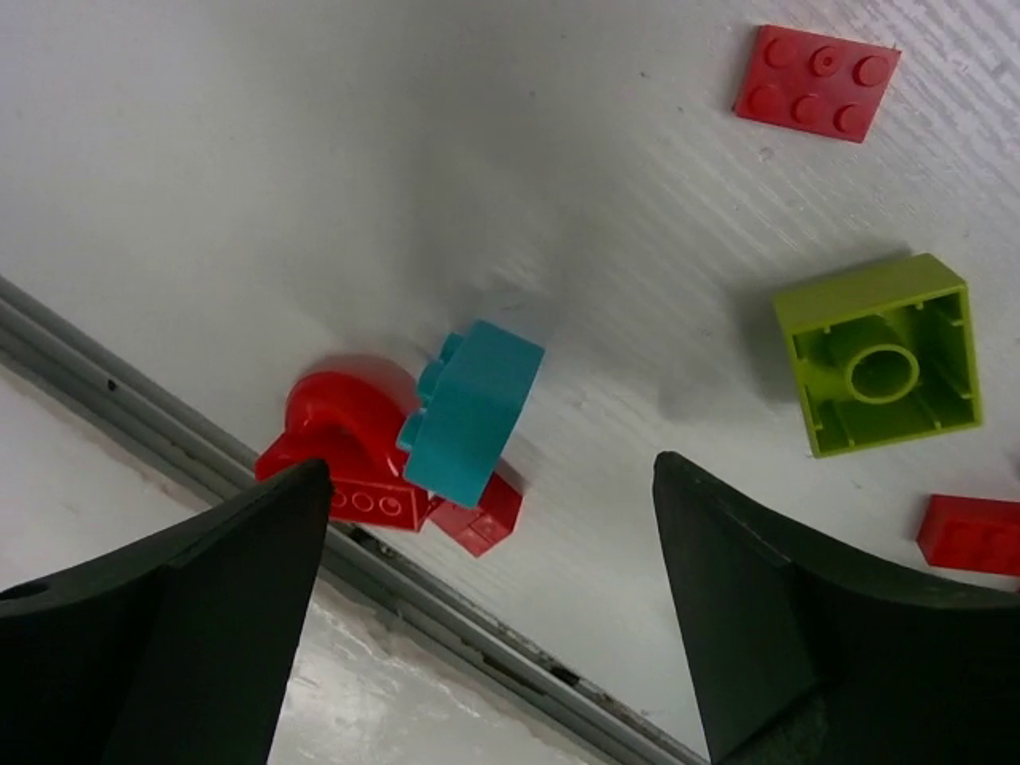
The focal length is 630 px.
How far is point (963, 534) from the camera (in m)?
0.153
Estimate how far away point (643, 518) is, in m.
0.180
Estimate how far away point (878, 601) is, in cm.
6.1
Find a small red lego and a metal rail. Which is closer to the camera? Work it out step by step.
Small red lego: pixel (813, 83), depth ≈ 11.5 cm
Metal rail: pixel (43, 349), depth ≈ 20.1 cm
Comparison: 11.5 < 20.1
Answer: small red lego
